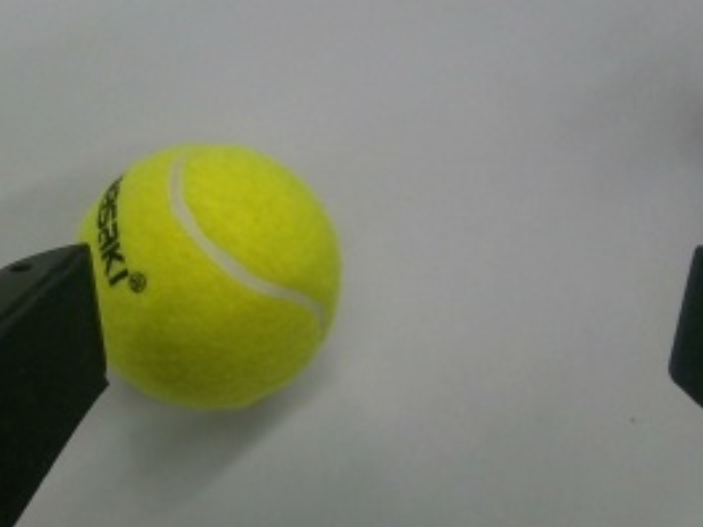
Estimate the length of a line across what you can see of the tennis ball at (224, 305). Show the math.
Physical size ≈ 6.4 cm
Endpoints: (187, 144), (248, 406)
Apparent size = √((248 - 187)² + (406 - 144)²) = 269 px
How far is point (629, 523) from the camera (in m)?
0.196
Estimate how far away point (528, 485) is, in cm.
19.0
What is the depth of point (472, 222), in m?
0.226
